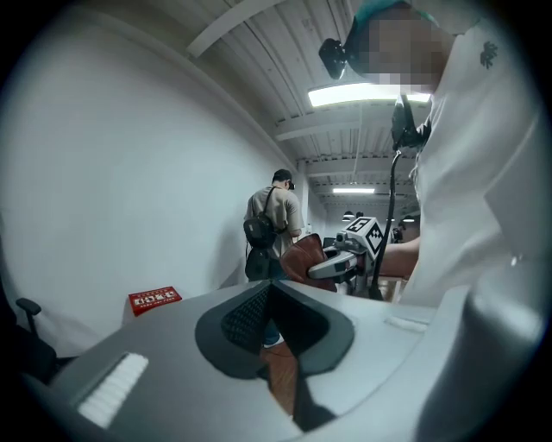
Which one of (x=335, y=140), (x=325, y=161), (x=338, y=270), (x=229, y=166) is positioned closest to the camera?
(x=338, y=270)

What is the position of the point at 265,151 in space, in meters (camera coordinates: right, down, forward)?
(-0.177, -1.113, 1.931)

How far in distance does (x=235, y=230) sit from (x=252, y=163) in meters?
0.918

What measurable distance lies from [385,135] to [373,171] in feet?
3.005

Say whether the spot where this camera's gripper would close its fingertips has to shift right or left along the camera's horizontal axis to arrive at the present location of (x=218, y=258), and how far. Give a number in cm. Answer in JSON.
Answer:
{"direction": "left", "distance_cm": 55.9}

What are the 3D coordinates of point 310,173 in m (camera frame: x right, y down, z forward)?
(0.942, -1.286, 3.366)

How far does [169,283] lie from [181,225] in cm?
44.6

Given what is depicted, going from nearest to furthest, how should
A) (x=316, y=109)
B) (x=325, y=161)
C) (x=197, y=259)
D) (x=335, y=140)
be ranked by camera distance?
(x=197, y=259) < (x=316, y=109) < (x=335, y=140) < (x=325, y=161)

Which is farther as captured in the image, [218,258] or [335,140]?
[335,140]

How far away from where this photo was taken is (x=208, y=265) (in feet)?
3.463

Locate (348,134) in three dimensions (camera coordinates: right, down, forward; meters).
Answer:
(1.488, -1.808, 2.211)

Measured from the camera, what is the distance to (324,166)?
3188mm

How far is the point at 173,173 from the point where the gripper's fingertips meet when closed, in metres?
1.138

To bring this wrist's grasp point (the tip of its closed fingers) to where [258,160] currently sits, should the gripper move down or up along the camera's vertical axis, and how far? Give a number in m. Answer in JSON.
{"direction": "up", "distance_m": 0.932}

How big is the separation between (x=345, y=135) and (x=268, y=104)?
5.500 feet

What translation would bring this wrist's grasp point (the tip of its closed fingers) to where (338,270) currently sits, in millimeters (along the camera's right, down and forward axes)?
(103, 35, 101)

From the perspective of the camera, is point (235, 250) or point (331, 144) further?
point (331, 144)

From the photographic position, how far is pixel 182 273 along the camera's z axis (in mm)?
843

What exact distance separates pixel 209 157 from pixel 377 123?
239.6 cm

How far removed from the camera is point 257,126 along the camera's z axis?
1697 millimetres

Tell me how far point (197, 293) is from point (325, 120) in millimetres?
2868

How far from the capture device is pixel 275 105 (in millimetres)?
1830

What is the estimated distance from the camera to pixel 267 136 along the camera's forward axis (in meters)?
1.904

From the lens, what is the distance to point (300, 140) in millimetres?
2598

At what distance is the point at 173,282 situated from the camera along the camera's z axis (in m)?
0.773

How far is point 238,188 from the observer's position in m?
1.427
